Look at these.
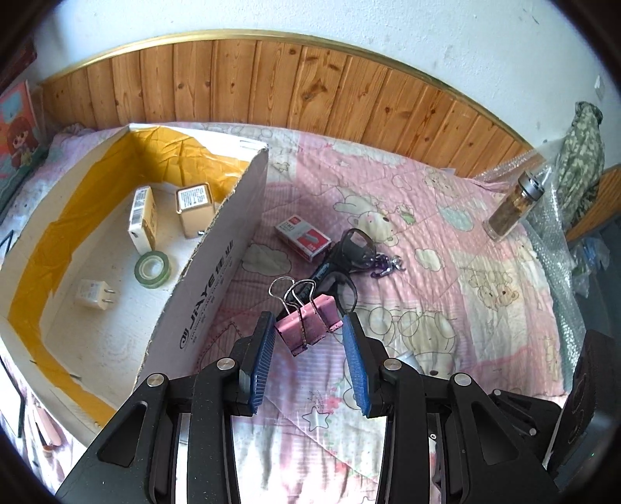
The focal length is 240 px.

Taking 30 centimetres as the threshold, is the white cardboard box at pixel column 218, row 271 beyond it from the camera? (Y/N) N
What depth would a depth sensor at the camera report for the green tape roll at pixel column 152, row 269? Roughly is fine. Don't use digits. twenty-five centimetres
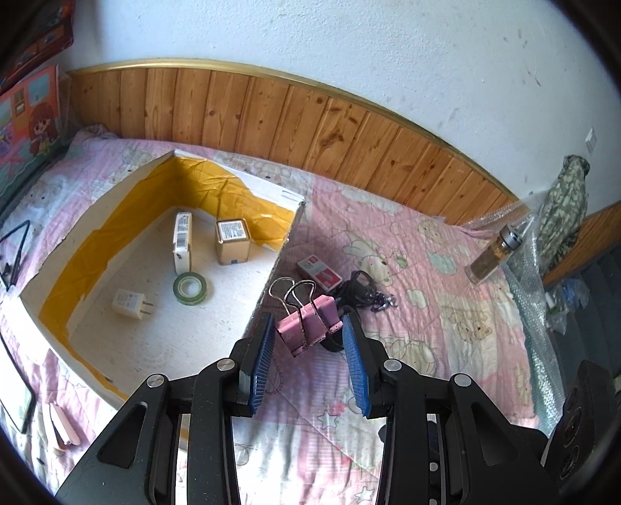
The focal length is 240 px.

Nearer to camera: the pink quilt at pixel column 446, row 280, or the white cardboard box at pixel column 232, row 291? the white cardboard box
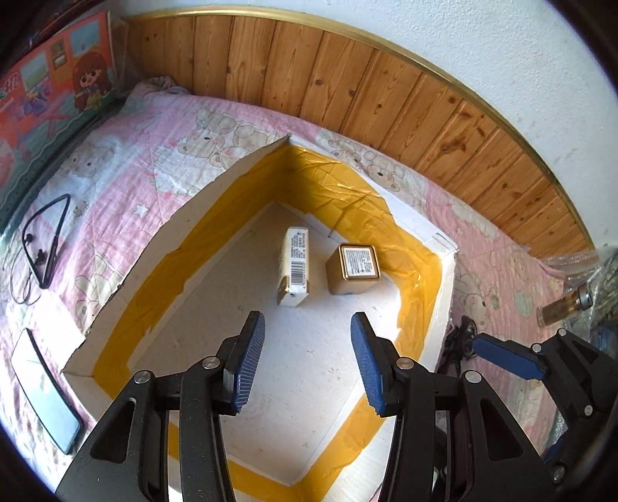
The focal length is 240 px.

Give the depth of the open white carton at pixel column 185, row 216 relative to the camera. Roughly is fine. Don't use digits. seventeen centimetres
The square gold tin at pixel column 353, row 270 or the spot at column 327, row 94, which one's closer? the square gold tin at pixel column 353, row 270
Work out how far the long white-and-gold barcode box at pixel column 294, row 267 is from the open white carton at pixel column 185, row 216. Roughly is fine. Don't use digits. eleven centimetres
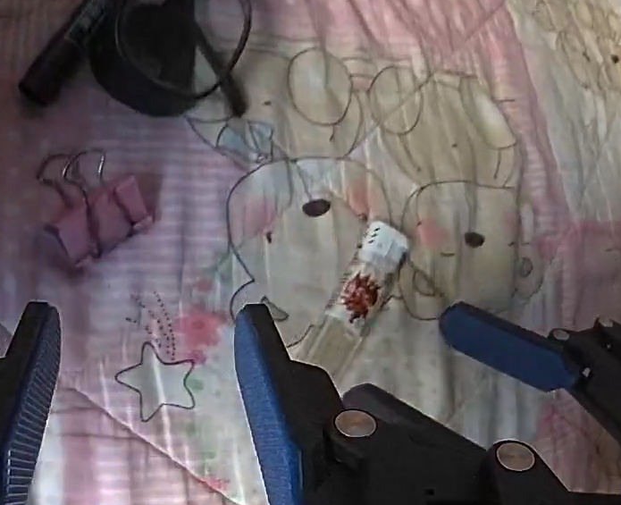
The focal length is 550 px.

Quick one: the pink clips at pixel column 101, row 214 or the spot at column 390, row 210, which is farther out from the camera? the spot at column 390, row 210
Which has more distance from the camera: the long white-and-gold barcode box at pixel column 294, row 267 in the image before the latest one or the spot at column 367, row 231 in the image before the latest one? the spot at column 367, row 231 in the image before the latest one
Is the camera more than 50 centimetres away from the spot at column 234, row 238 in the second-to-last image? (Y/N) N
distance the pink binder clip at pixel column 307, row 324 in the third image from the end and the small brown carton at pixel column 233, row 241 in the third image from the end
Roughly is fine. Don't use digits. twenty-two centimetres
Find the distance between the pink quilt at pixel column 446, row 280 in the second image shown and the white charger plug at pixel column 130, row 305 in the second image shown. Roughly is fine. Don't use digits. sixty-one centimetres
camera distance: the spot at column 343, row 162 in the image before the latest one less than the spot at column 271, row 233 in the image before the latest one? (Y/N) Y
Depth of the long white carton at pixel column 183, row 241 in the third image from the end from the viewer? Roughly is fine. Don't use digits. twenty-eight centimetres
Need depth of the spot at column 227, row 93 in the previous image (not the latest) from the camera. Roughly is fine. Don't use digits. forty-two centimetres
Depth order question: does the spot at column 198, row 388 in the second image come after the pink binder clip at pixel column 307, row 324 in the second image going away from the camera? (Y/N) N
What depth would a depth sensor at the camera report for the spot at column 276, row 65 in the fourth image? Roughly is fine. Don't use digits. twenty-three centimetres
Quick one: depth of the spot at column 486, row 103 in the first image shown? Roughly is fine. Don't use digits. thirty-nine centimetres
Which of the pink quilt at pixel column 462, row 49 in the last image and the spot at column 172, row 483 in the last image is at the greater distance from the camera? the pink quilt at pixel column 462, row 49 in the last image
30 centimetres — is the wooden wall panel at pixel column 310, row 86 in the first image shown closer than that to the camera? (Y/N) N
